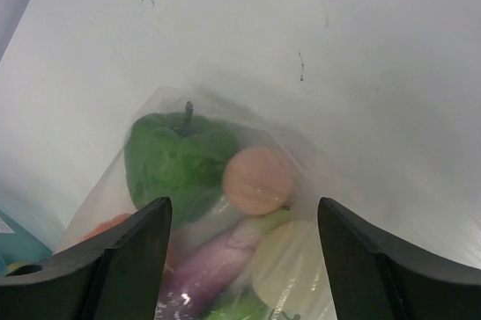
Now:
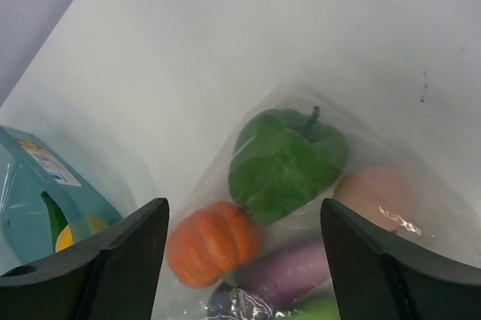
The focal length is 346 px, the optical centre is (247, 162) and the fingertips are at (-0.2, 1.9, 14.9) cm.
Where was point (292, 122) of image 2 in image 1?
[169, 121]
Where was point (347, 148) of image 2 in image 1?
[230, 138]
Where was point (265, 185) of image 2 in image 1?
[154, 188]
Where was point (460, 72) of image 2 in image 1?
[328, 46]
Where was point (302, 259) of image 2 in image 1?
[214, 257]
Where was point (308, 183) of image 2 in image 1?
[192, 178]
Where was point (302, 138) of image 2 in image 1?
[178, 135]
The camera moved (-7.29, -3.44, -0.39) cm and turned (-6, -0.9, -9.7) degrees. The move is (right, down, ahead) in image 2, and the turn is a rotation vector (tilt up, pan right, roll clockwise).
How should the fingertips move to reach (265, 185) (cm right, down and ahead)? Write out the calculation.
Match in image 1: (154, 188)
Lens distortion: small
Without the rotation = (154, 188) rotated by (6, 0.9, 9.7) degrees = (160, 136)
Parallax in x = 160 - 265 = -105 px
Pixels from centre = 160 - 247 = -87 px
Depth = (focal length * move right - pixels from centre * move ahead) / parallax = (346 * (-7.29) - (-87) * (-0.39)) / (-105) = (-2522.34 - 33.93) / (-105) = -2556.27 / (-105) = 24.3 cm
Right of the camera = (x - centre x) * depth / focal length = (265 - 247) * 24.3 / 346 = 1.3 cm
Down from the camera = (y - centre y) * depth / focal length = (185 - 162) * 24.3 / 346 = 1.6 cm
From the fingertips = (right, down, depth) - fingertips = (1.3, 1.6, 24.3) - (-0.2, 1.9, 14.9) = (1.5, -0.3, 9.4) cm
Between the fingers? no
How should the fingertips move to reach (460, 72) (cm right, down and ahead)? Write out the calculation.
Match in image 1: (328, 46)
Lens distortion: small
Without the rotation = (328, 46) rotated by (6, 0.9, 9.7) degrees = (359, 20)
Parallax in x = 359 - 460 = -101 px
Pixels from centre = 359 - 247 = 112 px
Depth = (focal length * move right - pixels from centre * move ahead) / parallax = (346 * (-7.29) - 112 * (-0.39)) / (-101) = (-2522.34 - (-43.68)) / (-101) = -2478.66 / (-101) = 24.5 cm
Right of the camera ~ 15.2 cm
Down from the camera ~ -6.5 cm
From the fingertips = (right, down, depth) - fingertips = (15.2, -6.5, 24.5) - (-0.2, 1.9, 14.9) = (15.4, -8.4, 9.6) cm
Between the fingers? no
